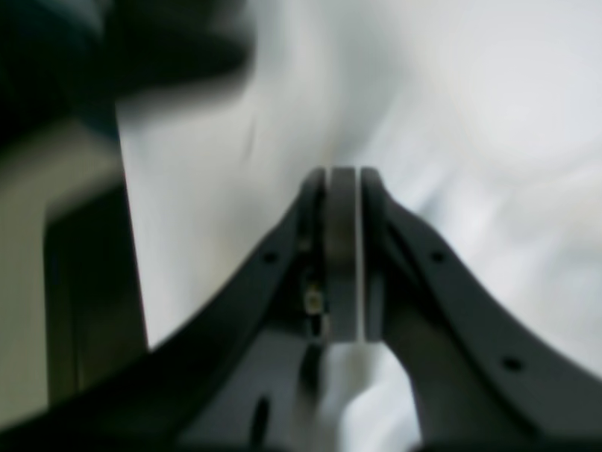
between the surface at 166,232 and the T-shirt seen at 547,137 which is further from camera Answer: the surface at 166,232
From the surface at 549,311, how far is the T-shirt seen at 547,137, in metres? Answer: roughly 0.078 metres
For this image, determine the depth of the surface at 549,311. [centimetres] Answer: roughly 16.4 centimetres
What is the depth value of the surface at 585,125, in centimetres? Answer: roughly 16.7 centimetres
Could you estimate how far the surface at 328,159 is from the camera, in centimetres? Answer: roughly 22.5 centimetres
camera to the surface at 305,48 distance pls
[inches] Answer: roughly 9.6 inches
